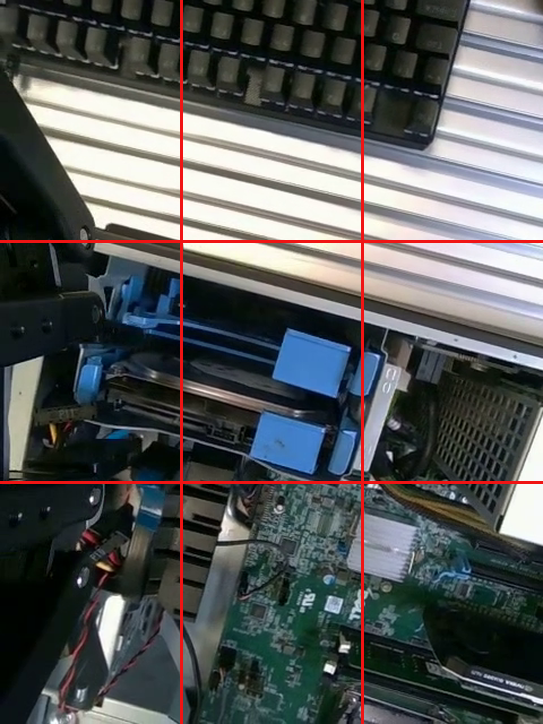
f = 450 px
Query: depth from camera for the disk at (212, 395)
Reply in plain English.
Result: It's about 7.3 in away.
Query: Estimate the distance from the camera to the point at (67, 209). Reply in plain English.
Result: It's about 3.6 in away.
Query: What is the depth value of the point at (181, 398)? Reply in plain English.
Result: Roughly 7.3 in from the viewpoint.
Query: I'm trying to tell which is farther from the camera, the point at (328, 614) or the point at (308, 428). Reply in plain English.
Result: The point at (328, 614), I'd say.
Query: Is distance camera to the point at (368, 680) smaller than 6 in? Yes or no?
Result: no
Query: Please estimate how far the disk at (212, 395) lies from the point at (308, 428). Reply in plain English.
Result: Close to 1.7 in.
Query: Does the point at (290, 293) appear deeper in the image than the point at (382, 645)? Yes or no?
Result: no
